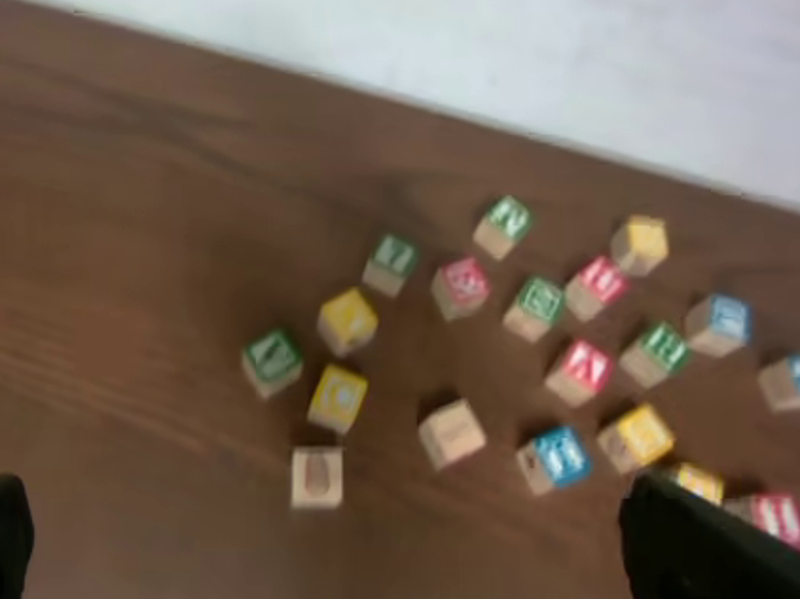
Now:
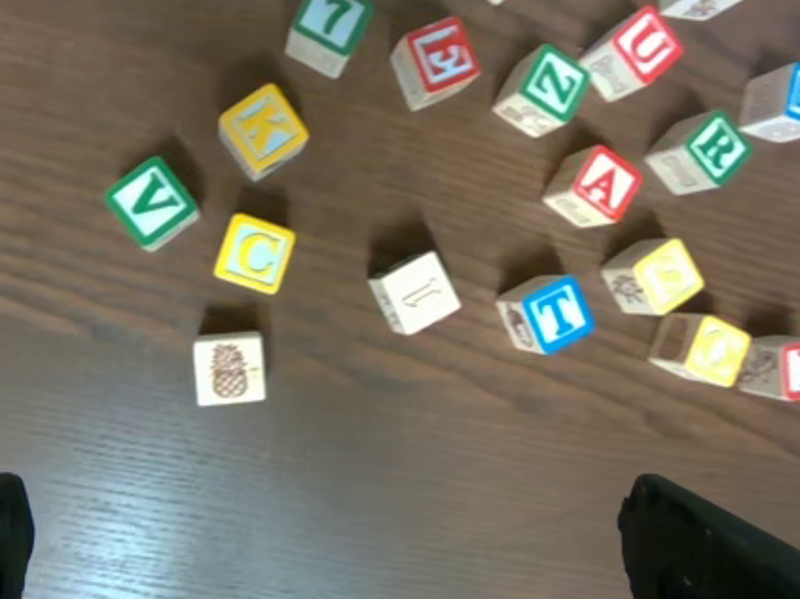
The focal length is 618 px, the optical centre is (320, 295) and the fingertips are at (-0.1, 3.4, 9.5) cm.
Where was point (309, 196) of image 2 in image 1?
[375, 370]
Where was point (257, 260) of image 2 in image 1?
[341, 399]
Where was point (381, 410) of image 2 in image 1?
[428, 534]
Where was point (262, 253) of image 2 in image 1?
[344, 395]
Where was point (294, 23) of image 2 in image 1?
[369, 260]
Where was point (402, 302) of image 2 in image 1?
[443, 437]
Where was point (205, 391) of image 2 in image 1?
[299, 488]
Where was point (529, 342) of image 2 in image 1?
[542, 478]
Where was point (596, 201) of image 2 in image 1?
[581, 378]
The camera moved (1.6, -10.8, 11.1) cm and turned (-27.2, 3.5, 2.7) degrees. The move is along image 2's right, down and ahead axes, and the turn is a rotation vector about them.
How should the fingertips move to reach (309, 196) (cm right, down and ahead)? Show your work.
In image 1: (375, 370)
Lens distortion: small
Without the rotation = (375, 370) rotated by (27.2, -3.5, -2.7) degrees = (335, 65)
Parallax in y = 65 - 196 = -131 px
Pixels from centre = 65 - 295 = -230 px
Depth = (focal length * move down - pixels from centre * move ahead) / parallax = (618 * (-10.8) - (-230) * 11.1) / (-131) = (-6674.4 - (-2553)) / (-131) = -4121.4 / (-131) = 31.5 cm
Right of the camera = (x - centre x) * depth / focal length = (309 - 320) * 31.5 / 618 = -0.6 cm
Down from the camera = (y - centre y) * depth / focal length = (196 - 295) * 31.5 / 618 = -5.0 cm
Offset = (right, down, depth) - fingertips = (-0.6, -5.0, 31.5) - (-0.1, 3.4, 9.5) = (-0.5, -8.4, 22.0) cm
If I closed now, would that point be between the fingertips? no
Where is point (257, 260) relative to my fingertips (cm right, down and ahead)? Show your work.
In image 1: (341, 399)
Lens distortion: small
Without the rotation = (341, 399) rotated by (27.2, -3.5, -2.7) degrees = (300, 98)
Parallax in y = 98 - 260 = -162 px
Pixels from centre = 98 - 295 = -197 px
Depth = (focal length * move down - pixels from centre * move ahead) / parallax = (618 * (-10.8) - (-197) * 11.1) / (-162) = (-6674.4 - (-2186.7)) / (-162) = -4487.7 / (-162) = 27.7 cm
Right of the camera = (x - centre x) * depth / focal length = (257 - 320) * 27.7 / 618 = -2.8 cm
Down from the camera = (y - centre y) * depth / focal length = (260 - 295) * 27.7 / 618 = -1.6 cm
Offset = (right, down, depth) - fingertips = (-2.8, -1.6, 27.7) - (-0.1, 3.4, 9.5) = (-2.7, -5.0, 18.2) cm
If I closed now, would that point be between the fingertips? no
